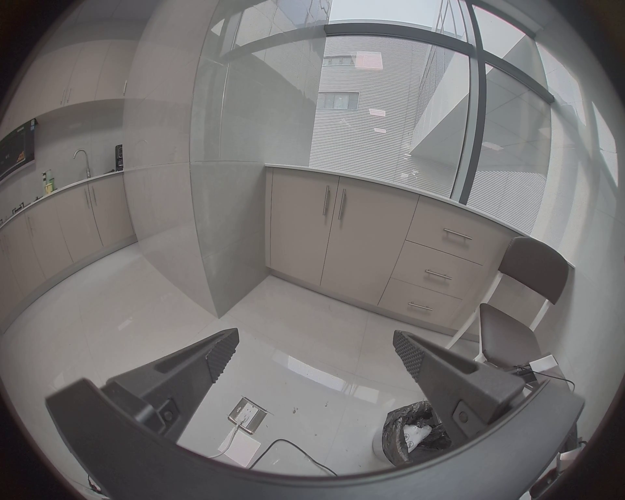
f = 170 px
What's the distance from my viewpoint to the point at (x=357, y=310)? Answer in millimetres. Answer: 1061 mm.
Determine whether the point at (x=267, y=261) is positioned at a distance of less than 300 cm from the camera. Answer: Yes.
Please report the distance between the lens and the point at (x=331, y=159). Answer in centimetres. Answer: 122.2 cm.
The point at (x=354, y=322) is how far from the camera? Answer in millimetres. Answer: 969 mm.
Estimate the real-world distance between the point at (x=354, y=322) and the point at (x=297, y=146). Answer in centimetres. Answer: 121.8 cm.
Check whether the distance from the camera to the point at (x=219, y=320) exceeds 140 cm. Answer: No.
